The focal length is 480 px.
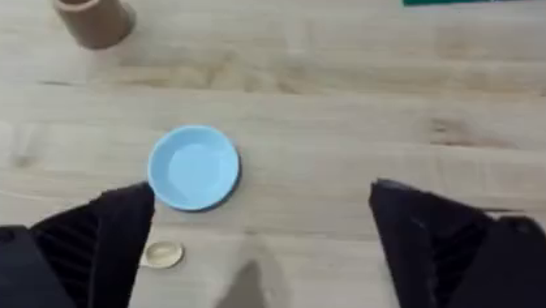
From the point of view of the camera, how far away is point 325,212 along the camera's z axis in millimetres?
402

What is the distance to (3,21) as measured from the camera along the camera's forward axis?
0.49 meters

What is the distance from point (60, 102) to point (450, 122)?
36.2 cm

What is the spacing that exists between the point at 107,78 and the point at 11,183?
129 millimetres

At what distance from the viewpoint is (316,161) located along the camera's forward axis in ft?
1.38

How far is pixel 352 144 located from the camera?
1.396 feet

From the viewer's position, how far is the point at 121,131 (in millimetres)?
434

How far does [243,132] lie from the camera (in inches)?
16.99

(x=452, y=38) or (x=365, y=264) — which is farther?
(x=452, y=38)

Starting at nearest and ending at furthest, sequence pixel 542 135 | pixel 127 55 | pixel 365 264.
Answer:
pixel 365 264
pixel 542 135
pixel 127 55

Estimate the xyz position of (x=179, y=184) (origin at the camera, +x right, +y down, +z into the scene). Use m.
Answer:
(-0.081, 0.027, 0.409)

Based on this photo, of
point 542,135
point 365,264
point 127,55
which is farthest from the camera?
point 127,55

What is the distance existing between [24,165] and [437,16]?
419 mm

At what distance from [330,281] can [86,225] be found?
0.26 meters

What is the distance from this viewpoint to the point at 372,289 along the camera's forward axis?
1.238 ft

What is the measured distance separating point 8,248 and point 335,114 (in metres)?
0.34

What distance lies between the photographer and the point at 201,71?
0.46m

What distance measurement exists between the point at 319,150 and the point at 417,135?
0.290ft

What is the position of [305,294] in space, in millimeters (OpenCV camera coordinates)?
(25, 111, 377)

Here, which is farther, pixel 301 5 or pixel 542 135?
pixel 301 5

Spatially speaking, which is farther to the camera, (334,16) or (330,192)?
(334,16)

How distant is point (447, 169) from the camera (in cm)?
41.6

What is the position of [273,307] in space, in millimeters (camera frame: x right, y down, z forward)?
(0, 120, 373)
